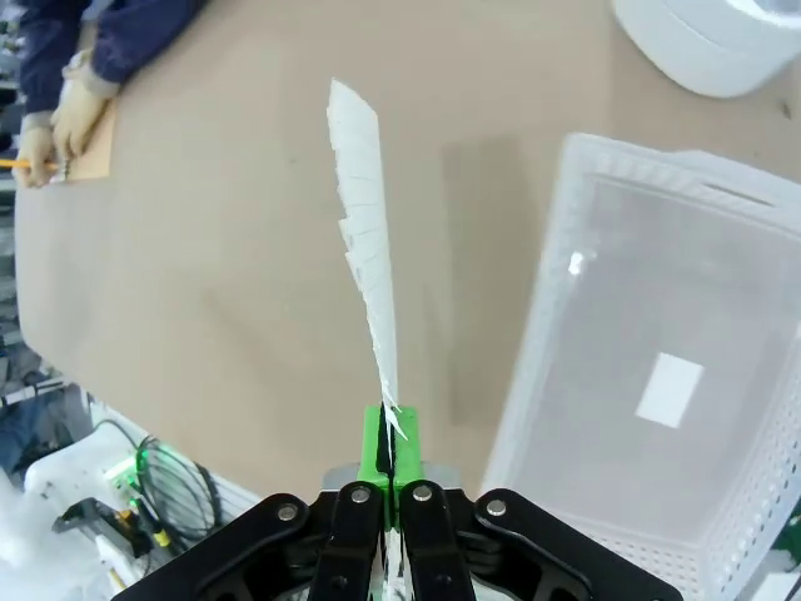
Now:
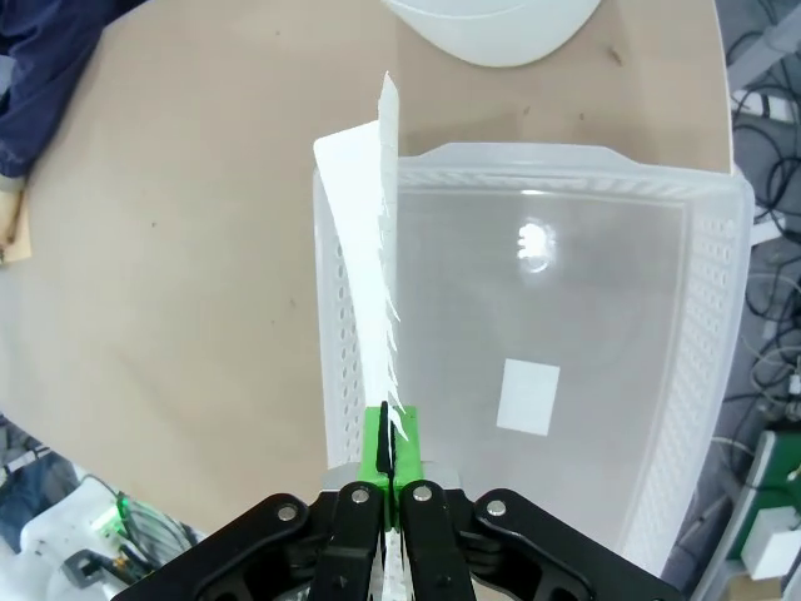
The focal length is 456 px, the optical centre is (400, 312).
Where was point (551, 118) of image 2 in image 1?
[733, 149]
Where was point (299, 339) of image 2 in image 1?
[455, 306]
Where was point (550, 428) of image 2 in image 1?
[681, 422]
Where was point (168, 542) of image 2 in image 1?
[184, 502]
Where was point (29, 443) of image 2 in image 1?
[29, 378]
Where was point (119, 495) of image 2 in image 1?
[141, 446]
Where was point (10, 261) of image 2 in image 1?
[79, 177]
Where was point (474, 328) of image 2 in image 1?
[641, 320]
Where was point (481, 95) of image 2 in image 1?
[680, 114]
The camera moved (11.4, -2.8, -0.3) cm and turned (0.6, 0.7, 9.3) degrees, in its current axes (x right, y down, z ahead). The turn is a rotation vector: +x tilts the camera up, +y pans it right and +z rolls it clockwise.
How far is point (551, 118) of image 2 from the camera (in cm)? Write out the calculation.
In image 1: (733, 149)
Lens distortion: too large to triangulate
Estimated depth ≈ 24.3 cm
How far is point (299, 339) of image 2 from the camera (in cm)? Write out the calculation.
In image 1: (455, 306)
Lens distortion: small
Corrected for the turn = (455, 306) rotated by (-0.6, -0.7, -9.3) degrees = (448, 302)
Parallax in x = 448 - 299 = 149 px
Pixels from centre = 448 - 400 = 48 px
Depth = (focal length * move right - pixels from centre * move ahead) / parallax = (456 * 11.4 - 48 * (-0.3)) / 149 = (5198.4 - (-14.4)) / 149 = 5212.8 / 149 = 35.0 cm
